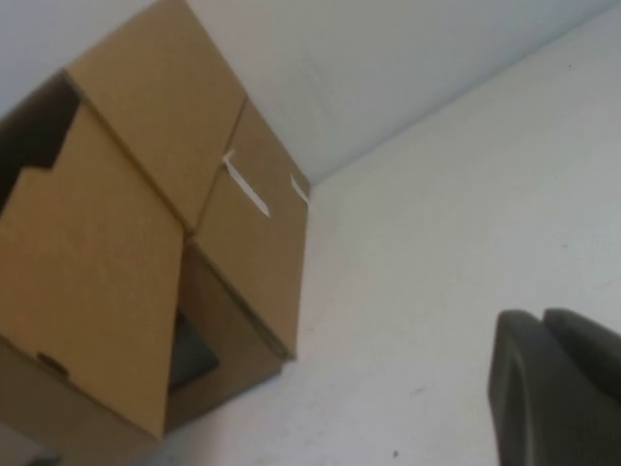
> Quick check: how far is the surface at 218,373 from the surface at 205,328?
1.8 inches
> Along the viewing direction, how far away is the surface at 170,301?
15.8 inches
> Is the separation between the surface at 608,48 and the camera under 13 inches?
Nope
> For this image, determine the depth of the surface at 449,224.
20.6 inches
> In terms of distance to the camera, which is greater: the surface at 612,188 or the surface at 218,373?
The surface at 218,373
